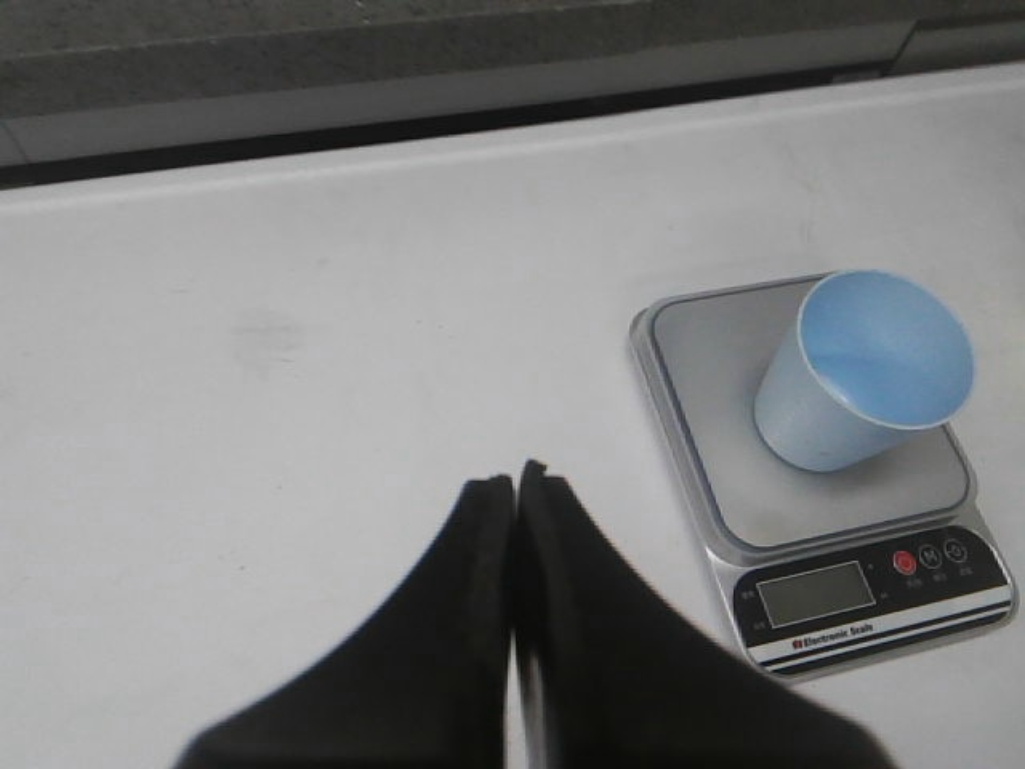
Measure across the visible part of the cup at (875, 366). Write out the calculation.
Real size ≈ 9.7 cm
Opposite edges: (823, 471), (917, 283)
Size in the image = √((917 - 823)² + (471 - 283)²) = 210 px
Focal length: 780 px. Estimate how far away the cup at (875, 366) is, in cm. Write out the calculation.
Distance from the camera = focal length × real size / size in the image = 780 × 9.7 / 210 = 36.0 cm
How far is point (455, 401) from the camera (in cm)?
43.2
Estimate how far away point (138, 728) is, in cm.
34.2
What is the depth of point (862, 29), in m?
0.537
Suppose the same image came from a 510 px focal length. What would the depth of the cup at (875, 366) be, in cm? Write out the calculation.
Distance from the camera = focal length × real size / size in the image = 510 × 9.7 / 210 = 23.6 cm
